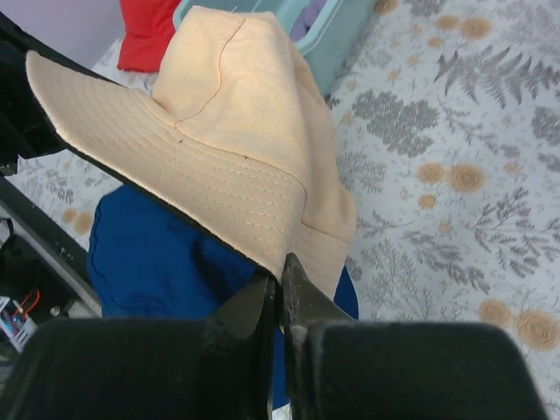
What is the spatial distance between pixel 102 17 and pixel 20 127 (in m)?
0.667

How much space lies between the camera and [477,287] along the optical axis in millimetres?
378

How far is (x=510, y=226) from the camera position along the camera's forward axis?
0.390 meters

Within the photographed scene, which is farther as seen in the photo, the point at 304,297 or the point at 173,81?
the point at 173,81

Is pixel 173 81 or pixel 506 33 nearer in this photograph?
pixel 173 81

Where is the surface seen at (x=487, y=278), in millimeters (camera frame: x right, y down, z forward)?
(228, 72, 378)

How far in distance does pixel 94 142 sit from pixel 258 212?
0.243 ft

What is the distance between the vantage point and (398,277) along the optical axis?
40.4cm

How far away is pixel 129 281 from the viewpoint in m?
0.216

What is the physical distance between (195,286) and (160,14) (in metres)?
0.633

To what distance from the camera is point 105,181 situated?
0.586 m

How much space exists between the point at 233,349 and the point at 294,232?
10.6cm

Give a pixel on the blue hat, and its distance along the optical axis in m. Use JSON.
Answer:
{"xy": [157, 254], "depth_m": 0.217}

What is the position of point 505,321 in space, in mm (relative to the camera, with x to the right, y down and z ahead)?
(236, 115, 360)

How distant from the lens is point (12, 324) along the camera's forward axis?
53.6 centimetres

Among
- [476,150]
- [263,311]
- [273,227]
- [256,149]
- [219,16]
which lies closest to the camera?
[263,311]

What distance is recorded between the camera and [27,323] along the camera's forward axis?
0.527 meters

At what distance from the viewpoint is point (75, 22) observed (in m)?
0.694
